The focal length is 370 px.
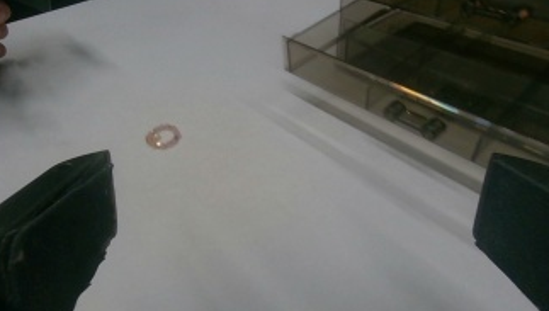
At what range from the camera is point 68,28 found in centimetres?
45.5

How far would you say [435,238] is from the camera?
215 millimetres

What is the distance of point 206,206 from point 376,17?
199 mm

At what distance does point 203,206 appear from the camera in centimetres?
23.7

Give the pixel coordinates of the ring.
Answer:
[162,138]

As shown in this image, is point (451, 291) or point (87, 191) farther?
point (451, 291)

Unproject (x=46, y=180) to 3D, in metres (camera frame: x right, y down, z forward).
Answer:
(-0.043, 0.005, 0.067)

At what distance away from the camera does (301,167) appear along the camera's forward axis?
0.852ft

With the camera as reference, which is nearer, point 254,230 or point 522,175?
point 522,175

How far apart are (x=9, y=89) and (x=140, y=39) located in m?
0.145

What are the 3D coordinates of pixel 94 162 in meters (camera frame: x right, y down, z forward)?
(-0.036, 0.001, 0.072)

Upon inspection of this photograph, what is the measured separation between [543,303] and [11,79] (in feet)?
1.468

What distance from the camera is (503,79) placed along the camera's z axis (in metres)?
0.256

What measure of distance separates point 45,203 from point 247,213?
17.4cm

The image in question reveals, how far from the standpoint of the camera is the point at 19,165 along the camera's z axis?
0.889 feet

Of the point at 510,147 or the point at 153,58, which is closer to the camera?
the point at 510,147

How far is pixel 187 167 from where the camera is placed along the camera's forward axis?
0.864 ft

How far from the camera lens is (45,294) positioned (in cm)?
5.9
